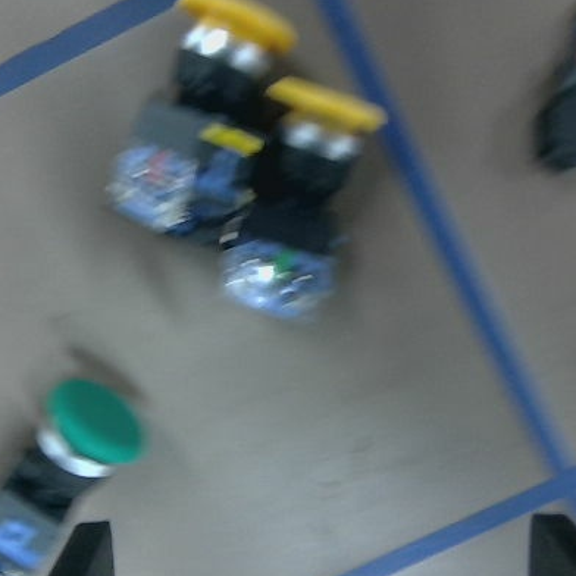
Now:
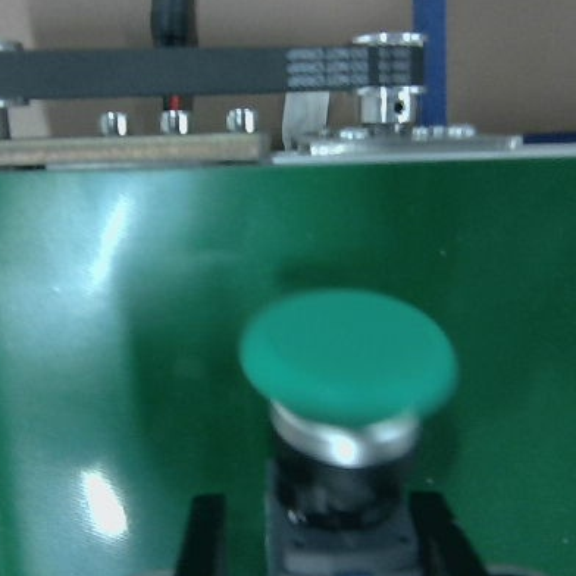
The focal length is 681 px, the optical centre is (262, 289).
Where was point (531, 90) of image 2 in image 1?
out of view
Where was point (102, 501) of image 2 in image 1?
out of view
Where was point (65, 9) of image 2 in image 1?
out of view
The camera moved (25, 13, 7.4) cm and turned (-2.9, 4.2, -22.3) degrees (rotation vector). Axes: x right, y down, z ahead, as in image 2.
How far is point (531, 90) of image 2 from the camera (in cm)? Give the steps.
In image 1: out of view, so can't triangulate
Depth by eye ≈ 21.5 cm
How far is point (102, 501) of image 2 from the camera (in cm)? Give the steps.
In image 1: out of view, so can't triangulate
Depth by eye ≈ 17.0 cm
